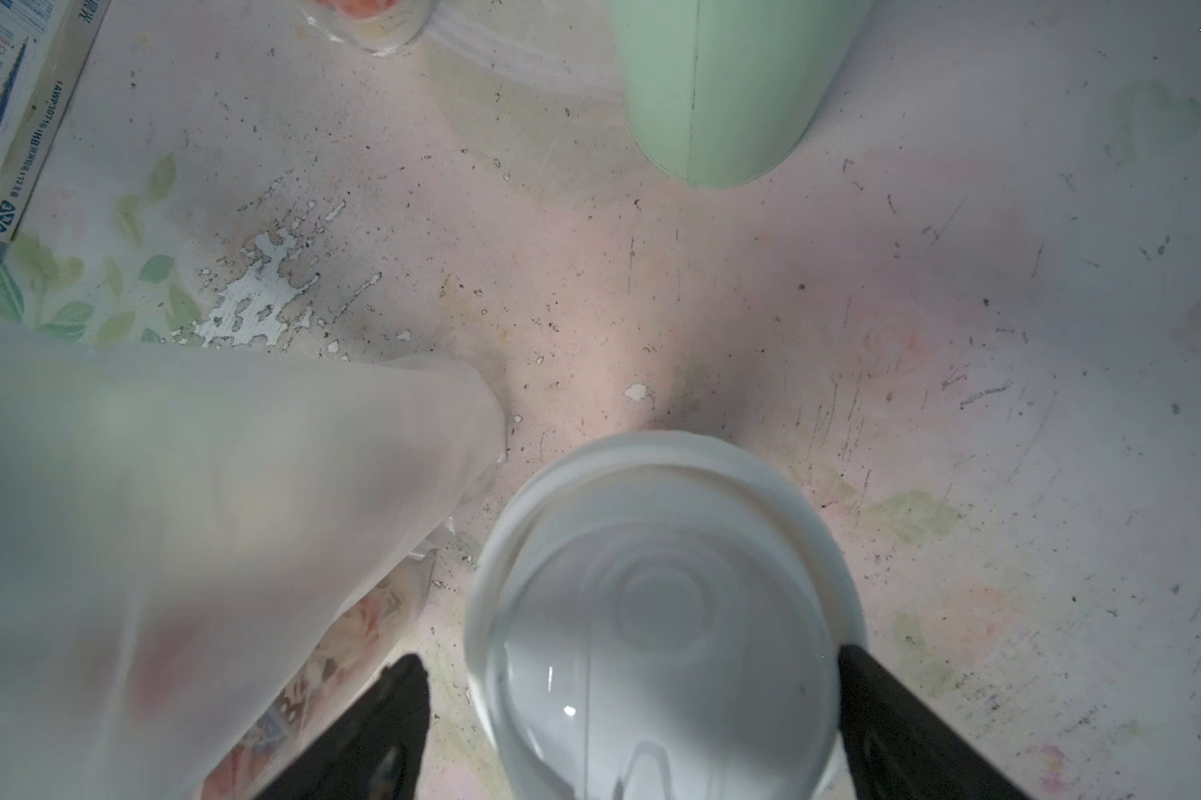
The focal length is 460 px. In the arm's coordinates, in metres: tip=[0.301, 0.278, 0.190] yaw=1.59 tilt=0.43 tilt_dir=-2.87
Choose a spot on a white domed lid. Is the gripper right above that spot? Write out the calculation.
White domed lid: at (659, 620)
Where the gripper would land: (622, 669)
Gap right in the image ≈ 0.008 m
Gap up in the image ≈ 0.014 m
Image right, in the arm's axes = (cos(yaw), sin(yaw)) = (cos(1.59), sin(1.59)) = (-0.019, 1.000)
Image up, in the arm's axes = (-sin(yaw), cos(yaw)) = (-1.000, -0.019)
Move = gap right × image right + gap up × image up = 0.008 × (-0.019, 1.000) + 0.014 × (-1.000, -0.019) = (-0.014, 0.008) m
Target = tip + move = (0.301, 0.278) + (-0.014, 0.008) = (0.287, 0.286) m
Length of the move = √((-0.014)² + 0.008²) = 0.016 m
Lined up (within 0.02 m)? 0.016 < 0.02, so yes
